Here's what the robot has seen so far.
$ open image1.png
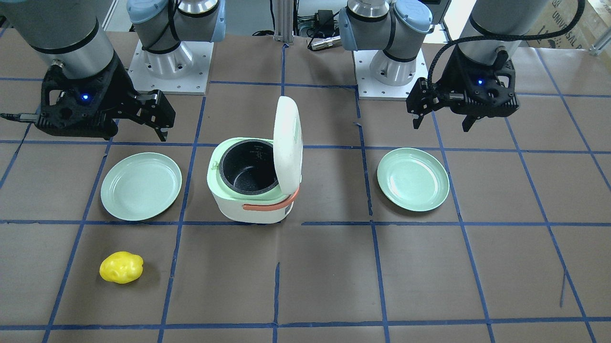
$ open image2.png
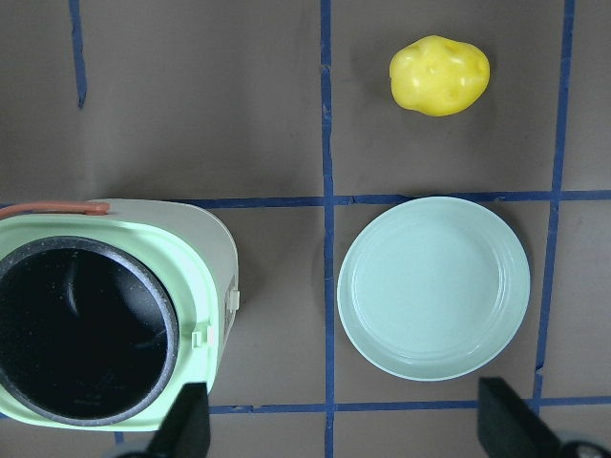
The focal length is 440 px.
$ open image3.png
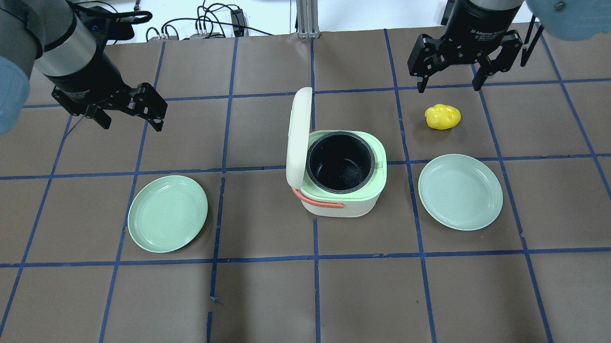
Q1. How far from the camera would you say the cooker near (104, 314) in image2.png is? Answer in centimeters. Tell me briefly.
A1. 42.3 cm or so.

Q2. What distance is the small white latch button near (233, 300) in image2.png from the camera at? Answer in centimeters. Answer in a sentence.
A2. It's roughly 39.1 cm from the lens.

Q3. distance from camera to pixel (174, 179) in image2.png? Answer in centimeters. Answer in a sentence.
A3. That's 45.7 cm.

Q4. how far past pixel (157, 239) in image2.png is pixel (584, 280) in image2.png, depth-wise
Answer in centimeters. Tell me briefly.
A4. About 18.6 cm.

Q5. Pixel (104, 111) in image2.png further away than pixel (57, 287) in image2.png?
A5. yep

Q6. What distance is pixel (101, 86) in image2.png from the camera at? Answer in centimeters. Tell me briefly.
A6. Close to 43.9 cm.

